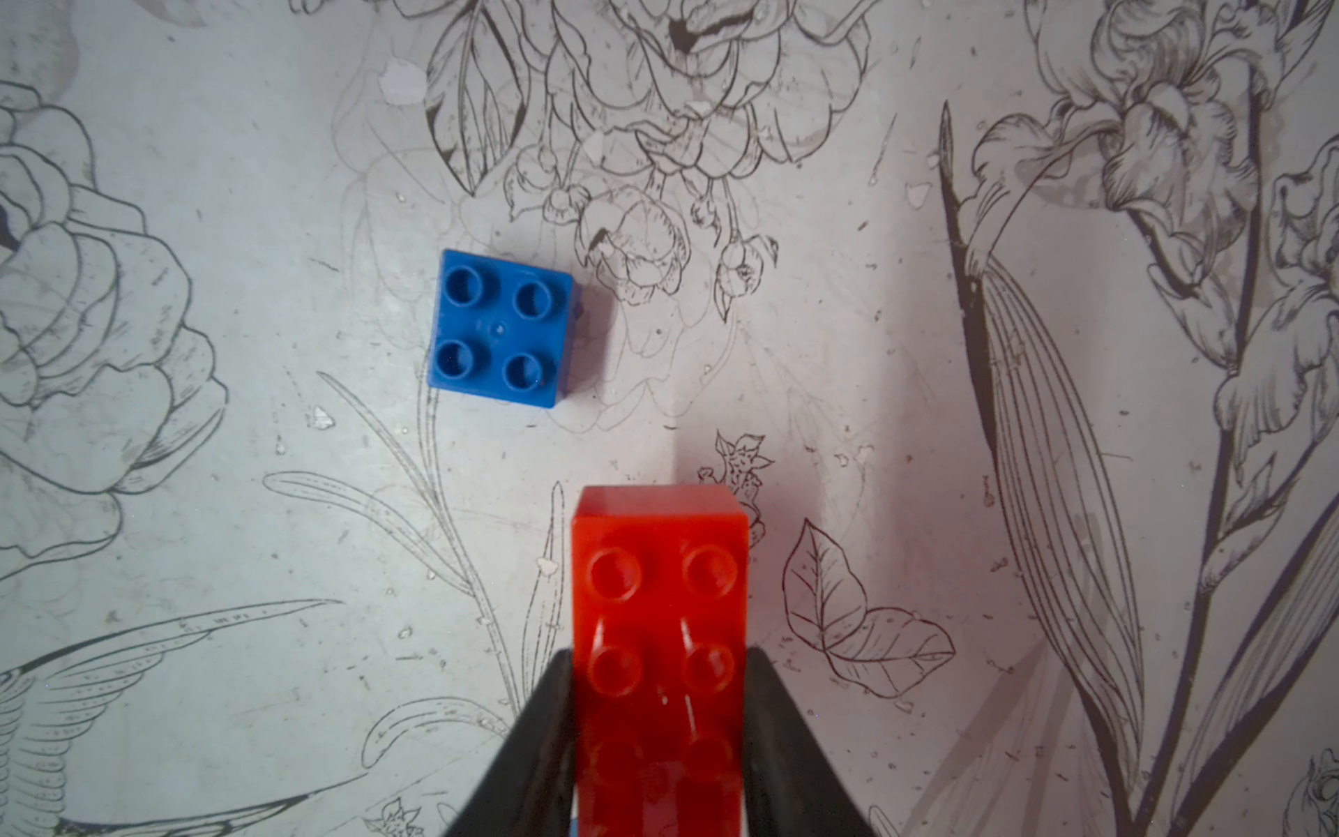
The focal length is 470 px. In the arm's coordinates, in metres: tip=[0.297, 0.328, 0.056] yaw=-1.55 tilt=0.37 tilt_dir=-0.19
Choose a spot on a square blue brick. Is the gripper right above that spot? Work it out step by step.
Square blue brick: at (504, 303)
Where the gripper would land: (662, 677)
Error right in the image: about -0.037 m
Error up in the image: about 0.072 m
Image right, in the arm's axes = (cos(yaw), sin(yaw)) = (cos(-1.55), sin(-1.55)) = (0.021, -1.000)
Image up, in the arm's axes = (-sin(yaw), cos(yaw)) = (1.000, 0.021)
Move = error right * image right + error up * image up = -0.037 * (0.021, -1.000) + 0.072 * (1.000, 0.021) = (0.071, 0.039) m
Goal = tip + move = (0.297, 0.328) + (0.071, 0.039) = (0.368, 0.367) m
Length of the move = sqrt(0.071^2 + 0.039^2) = 0.081 m
Lined up (within 0.02 m)? 0.081 >= 0.02, so no
